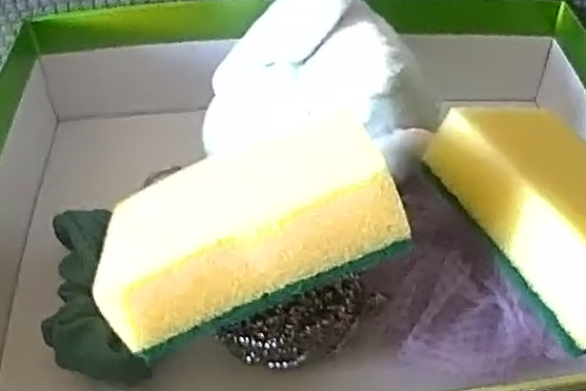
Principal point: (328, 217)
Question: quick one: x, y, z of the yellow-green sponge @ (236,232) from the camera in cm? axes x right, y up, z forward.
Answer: [-2.5, -0.2, 17.6]

